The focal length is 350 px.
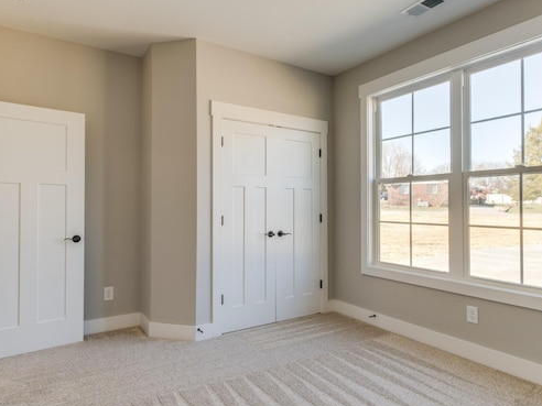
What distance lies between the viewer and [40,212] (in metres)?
2.90

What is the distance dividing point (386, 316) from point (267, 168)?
183 cm

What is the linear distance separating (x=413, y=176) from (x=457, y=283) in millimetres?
997

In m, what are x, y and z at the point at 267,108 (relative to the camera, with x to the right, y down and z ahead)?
(-0.04, -0.96, 3.52)

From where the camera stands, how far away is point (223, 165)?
10.7 ft

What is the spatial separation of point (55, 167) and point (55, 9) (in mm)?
1223

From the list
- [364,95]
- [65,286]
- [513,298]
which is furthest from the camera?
[364,95]

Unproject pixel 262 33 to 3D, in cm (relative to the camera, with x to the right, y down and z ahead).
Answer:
(-7, -147, 301)

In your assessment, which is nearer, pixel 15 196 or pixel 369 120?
pixel 15 196

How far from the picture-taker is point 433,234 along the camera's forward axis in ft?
9.91

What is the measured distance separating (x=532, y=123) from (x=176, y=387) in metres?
3.00

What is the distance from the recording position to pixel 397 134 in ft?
11.1

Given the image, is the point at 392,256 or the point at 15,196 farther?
the point at 392,256

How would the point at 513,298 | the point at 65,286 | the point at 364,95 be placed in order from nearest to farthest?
the point at 513,298 < the point at 65,286 < the point at 364,95

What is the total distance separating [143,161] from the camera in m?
3.40

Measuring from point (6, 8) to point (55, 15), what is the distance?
0.32m

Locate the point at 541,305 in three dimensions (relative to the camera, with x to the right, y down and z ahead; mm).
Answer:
(1788, 675, 2291)

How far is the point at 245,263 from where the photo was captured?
3388 millimetres

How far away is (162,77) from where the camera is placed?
3172 mm

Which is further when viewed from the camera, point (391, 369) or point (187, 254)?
point (187, 254)

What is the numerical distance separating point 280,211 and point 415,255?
1355 mm

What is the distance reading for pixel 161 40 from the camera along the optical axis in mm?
3124

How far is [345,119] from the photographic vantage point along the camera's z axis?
12.6 ft
